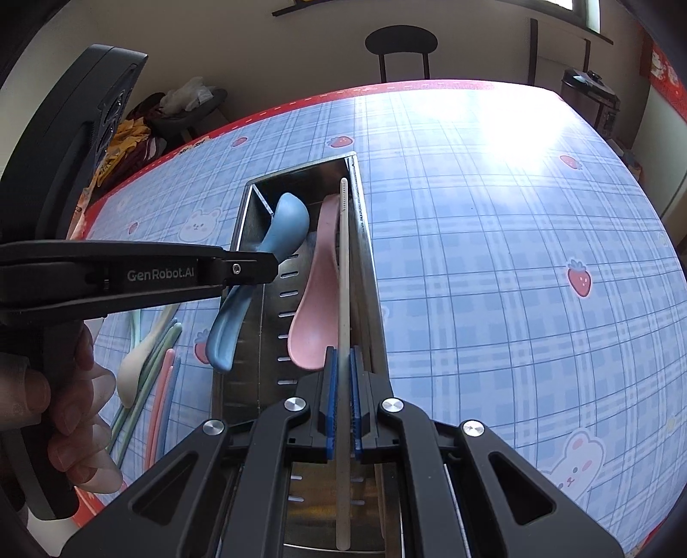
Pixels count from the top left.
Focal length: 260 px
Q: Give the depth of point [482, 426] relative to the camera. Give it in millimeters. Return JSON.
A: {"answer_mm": 64}
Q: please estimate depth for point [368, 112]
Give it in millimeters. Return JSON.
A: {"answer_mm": 294}
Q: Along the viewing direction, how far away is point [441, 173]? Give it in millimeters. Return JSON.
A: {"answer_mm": 213}
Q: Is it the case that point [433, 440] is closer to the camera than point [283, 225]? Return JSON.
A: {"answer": true}
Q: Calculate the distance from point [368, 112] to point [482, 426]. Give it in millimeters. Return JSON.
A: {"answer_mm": 357}
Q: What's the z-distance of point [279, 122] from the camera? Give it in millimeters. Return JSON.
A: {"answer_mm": 339}
